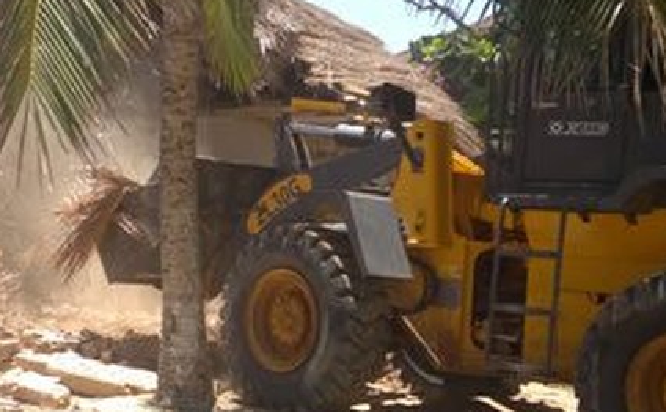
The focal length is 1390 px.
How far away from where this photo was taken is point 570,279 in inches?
347

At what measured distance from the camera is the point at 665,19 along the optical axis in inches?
292

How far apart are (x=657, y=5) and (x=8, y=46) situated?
11.2 feet

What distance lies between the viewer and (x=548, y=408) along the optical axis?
10911 mm

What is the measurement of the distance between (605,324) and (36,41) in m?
3.48

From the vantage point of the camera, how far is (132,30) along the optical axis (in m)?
7.47

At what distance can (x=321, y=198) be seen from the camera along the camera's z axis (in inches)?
417

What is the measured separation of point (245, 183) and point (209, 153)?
17.0 inches

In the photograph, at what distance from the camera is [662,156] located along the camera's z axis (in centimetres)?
811

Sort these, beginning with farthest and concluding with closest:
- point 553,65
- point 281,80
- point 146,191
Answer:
point 281,80 > point 146,191 > point 553,65

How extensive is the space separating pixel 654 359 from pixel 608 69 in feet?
5.52

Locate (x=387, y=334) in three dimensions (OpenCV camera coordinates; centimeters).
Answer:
(37, 89, 978)

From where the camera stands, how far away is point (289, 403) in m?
9.90

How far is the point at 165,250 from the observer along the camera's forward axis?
9561 millimetres

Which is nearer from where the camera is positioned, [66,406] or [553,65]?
[553,65]

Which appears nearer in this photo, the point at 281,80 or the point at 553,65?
the point at 553,65

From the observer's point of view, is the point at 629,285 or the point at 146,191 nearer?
the point at 629,285

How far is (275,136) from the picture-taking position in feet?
39.4

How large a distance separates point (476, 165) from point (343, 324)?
1594 millimetres

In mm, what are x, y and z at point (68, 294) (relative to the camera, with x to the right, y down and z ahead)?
(-2648, 892, 13815)

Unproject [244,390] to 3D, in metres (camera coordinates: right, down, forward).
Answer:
(-0.65, 1.35, 10.22)

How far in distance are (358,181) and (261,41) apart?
12.1 ft

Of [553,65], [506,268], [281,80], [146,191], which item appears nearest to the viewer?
[553,65]
